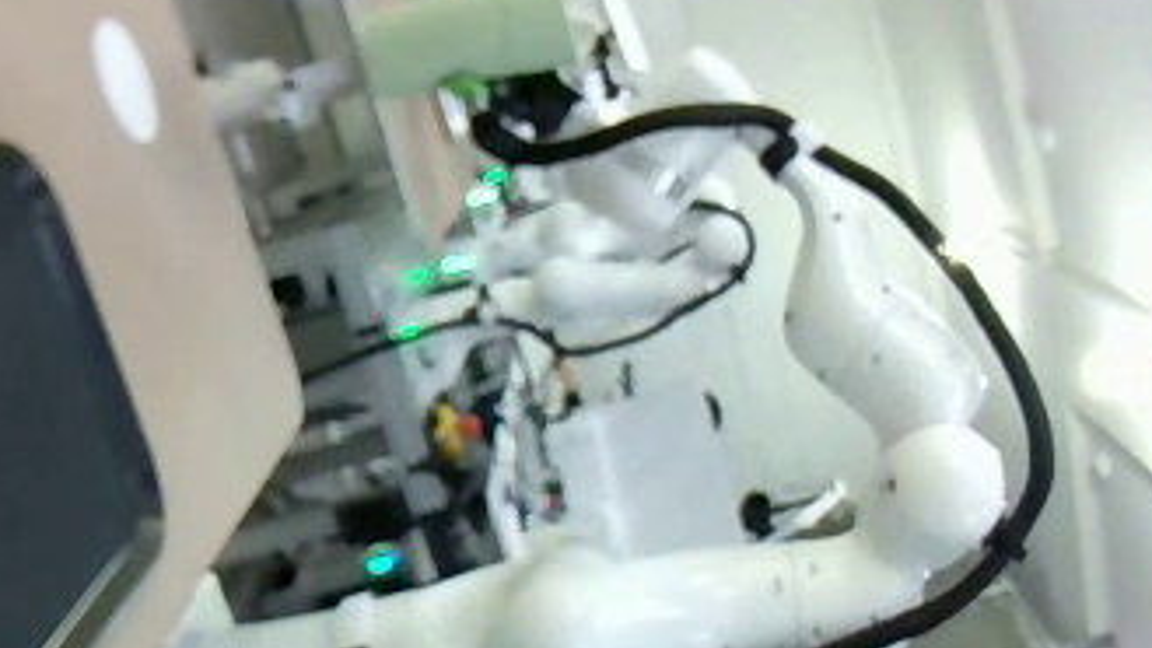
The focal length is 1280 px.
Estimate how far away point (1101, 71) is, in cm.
331.1
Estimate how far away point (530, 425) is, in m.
3.04
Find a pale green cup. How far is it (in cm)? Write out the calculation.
Pixel: (502, 22)
Endpoints: (362, 53), (568, 11)
Apparent size = √((568 - 362)² + (53 - 11)²) = 210 px
Actual size ≈ 16.5 cm
Distance from the camera = focal length × actual size / apparent size = 1280 × 16.5 / 210 = 100.6 cm
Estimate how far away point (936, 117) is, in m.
4.71
